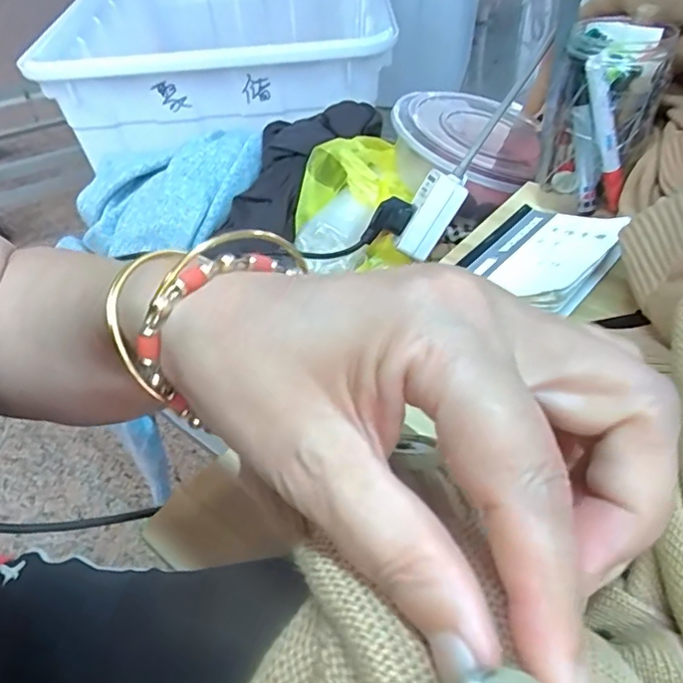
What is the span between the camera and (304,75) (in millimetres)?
1087

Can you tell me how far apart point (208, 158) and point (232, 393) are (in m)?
0.648

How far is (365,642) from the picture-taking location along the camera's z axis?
0.118m

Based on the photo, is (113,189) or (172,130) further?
(172,130)

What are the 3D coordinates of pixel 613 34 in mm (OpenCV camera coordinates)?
(222, -250, 461)

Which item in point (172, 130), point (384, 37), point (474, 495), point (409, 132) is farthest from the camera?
point (172, 130)

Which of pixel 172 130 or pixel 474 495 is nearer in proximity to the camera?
pixel 474 495

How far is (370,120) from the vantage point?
2.561 feet

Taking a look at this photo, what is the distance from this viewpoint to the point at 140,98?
1122 millimetres

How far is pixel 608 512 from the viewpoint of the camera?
12.2cm

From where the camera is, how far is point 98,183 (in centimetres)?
75.8

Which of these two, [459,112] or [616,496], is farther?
[459,112]

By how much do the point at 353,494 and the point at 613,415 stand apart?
0.192ft

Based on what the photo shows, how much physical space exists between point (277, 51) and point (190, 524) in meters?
0.929

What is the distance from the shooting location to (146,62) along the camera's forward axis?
1.083 m

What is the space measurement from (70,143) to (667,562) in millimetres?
2465

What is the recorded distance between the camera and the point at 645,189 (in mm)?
486

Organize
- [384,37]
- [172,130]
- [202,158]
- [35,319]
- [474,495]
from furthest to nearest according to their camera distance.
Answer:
[172,130]
[384,37]
[202,158]
[35,319]
[474,495]

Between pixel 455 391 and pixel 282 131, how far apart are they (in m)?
0.739

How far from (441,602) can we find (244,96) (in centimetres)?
116.2

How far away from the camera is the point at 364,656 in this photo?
4.59 inches

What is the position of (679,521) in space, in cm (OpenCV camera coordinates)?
(14.2, 7.5, 23.7)

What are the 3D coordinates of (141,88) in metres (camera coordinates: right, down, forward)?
(-0.392, -0.498, 1.112)
